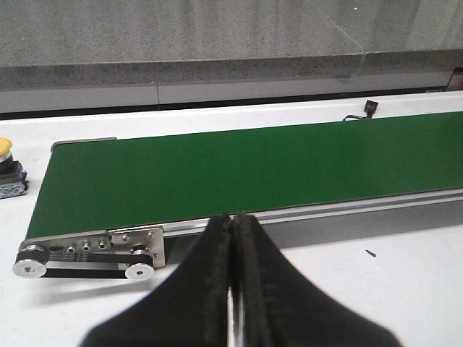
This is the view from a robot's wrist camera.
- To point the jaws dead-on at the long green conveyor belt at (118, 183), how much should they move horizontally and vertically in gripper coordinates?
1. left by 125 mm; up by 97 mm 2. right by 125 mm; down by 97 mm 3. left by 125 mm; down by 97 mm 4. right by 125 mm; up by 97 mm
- 3
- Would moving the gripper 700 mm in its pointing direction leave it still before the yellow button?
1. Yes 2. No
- 2
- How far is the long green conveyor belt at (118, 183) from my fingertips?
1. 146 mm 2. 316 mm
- 2
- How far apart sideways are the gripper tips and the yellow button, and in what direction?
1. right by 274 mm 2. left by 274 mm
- 2
